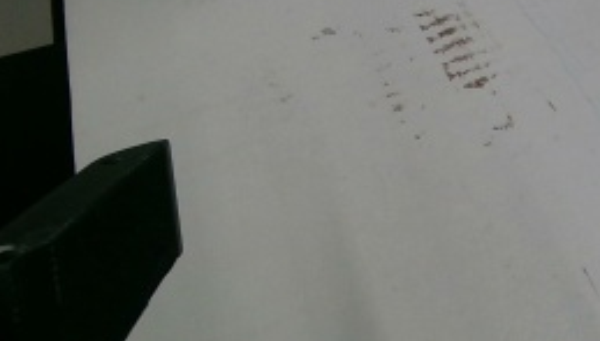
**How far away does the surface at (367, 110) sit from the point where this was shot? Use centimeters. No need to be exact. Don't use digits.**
thirty centimetres

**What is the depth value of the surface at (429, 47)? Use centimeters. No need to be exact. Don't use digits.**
thirty-two centimetres

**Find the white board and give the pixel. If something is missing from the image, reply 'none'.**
(344, 200)

